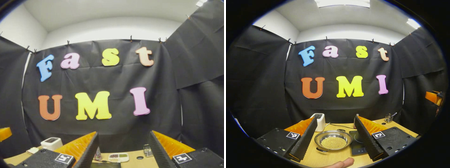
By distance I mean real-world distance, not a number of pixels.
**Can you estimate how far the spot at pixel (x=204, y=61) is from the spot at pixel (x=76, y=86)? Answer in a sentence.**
The distance separating the spot at pixel (x=76, y=86) and the spot at pixel (x=204, y=61) is roughly 1.265 m.

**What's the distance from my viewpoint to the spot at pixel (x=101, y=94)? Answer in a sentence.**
The spot at pixel (x=101, y=94) appears at a camera distance of 1.041 m.

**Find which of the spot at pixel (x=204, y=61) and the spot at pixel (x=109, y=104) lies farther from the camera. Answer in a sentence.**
In this photo, of the spot at pixel (x=204, y=61) and the spot at pixel (x=109, y=104), the more distant one is the spot at pixel (x=109, y=104).

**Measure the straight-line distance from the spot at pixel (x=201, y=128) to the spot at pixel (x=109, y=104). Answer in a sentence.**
The 3D distance between the spot at pixel (x=201, y=128) and the spot at pixel (x=109, y=104) comes to 0.939 m.

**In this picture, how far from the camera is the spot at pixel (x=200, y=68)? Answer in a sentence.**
Relative to the camera, the spot at pixel (x=200, y=68) sits at a depth of 0.608 m.

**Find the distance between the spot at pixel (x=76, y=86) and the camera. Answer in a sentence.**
The distance from the camera to the spot at pixel (x=76, y=86) comes out to 1.059 m.

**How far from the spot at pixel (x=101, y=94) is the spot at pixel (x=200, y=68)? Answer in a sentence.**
Between the spot at pixel (x=200, y=68) and the spot at pixel (x=101, y=94), the distance is 1.006 m.

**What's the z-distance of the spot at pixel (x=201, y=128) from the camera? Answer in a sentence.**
Along the camera's viewing axis, the spot at pixel (x=201, y=128) is 0.524 m out.

